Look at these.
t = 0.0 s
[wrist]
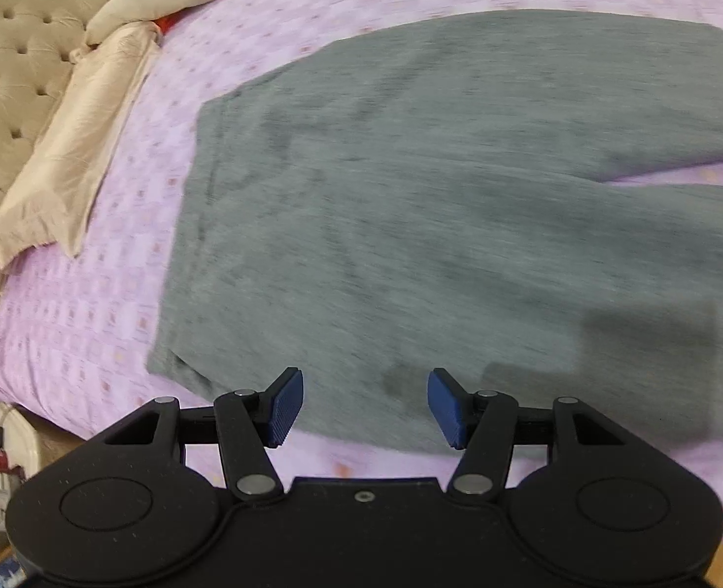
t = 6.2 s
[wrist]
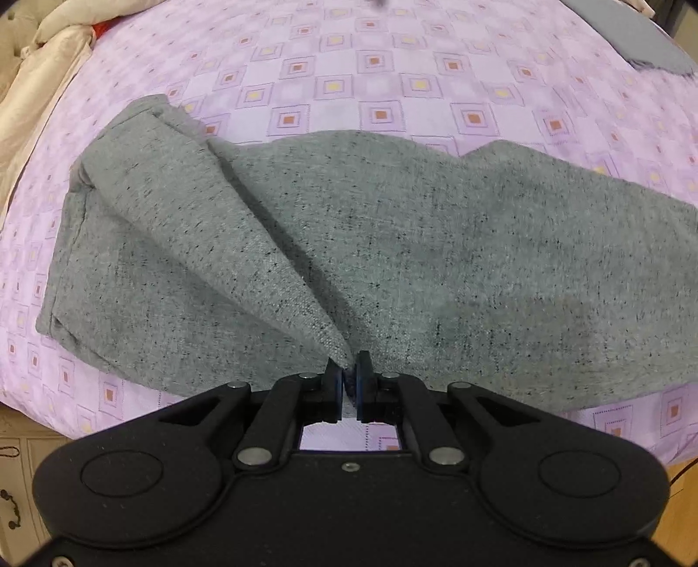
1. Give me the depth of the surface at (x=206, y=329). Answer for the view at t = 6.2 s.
18.6 cm.
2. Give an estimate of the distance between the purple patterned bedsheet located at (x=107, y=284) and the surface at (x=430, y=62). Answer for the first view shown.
43.4 cm.
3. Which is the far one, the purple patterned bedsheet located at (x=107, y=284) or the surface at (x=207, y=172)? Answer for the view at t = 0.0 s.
The purple patterned bedsheet located at (x=107, y=284).
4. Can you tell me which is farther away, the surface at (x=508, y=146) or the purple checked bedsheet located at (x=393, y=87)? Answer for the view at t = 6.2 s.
The purple checked bedsheet located at (x=393, y=87).
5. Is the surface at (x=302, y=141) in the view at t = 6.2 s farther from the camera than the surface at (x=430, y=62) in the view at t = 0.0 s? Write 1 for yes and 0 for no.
0
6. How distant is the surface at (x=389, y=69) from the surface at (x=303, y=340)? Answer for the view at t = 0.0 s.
23.2 cm.
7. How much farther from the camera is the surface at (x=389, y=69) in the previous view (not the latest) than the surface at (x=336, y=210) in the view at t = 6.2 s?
6.7 cm.
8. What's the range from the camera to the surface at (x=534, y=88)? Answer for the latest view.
25.5 cm.
